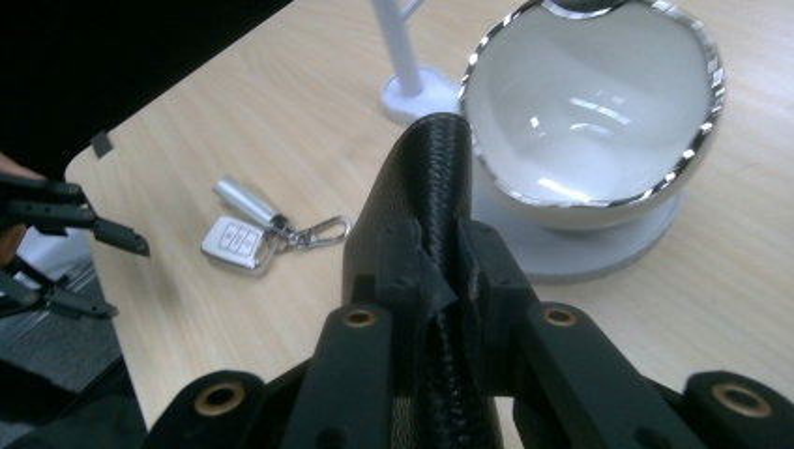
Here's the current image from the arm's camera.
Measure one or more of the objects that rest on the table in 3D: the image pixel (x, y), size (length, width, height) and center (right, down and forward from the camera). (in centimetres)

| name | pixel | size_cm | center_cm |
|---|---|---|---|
| silver car key | [236, 244] | [5.9, 3.8, 1.8] | [-12.4, 1.9, 32.8] |

